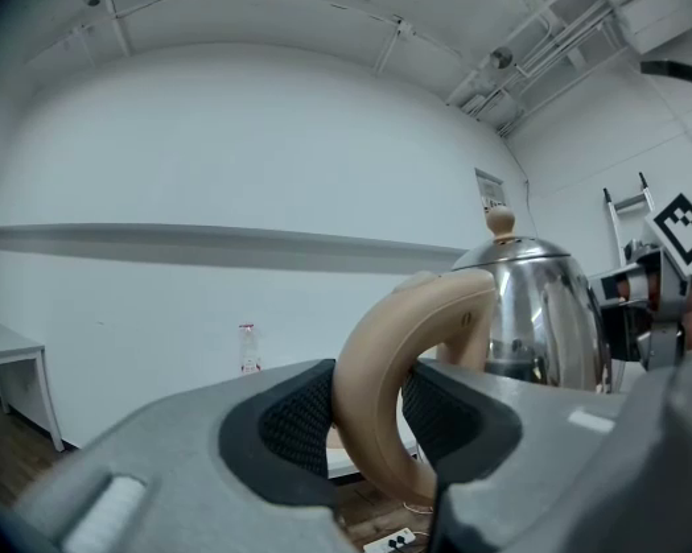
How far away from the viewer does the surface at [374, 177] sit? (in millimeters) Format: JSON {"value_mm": 1040}
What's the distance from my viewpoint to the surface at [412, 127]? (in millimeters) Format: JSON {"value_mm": 1200}
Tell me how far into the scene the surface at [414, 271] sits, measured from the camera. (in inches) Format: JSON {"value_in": 47.9}
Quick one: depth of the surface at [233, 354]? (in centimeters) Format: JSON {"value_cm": 89.0}
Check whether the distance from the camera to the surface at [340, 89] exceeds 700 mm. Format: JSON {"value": true}
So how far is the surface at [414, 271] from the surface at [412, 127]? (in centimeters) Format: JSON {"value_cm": 108.1}
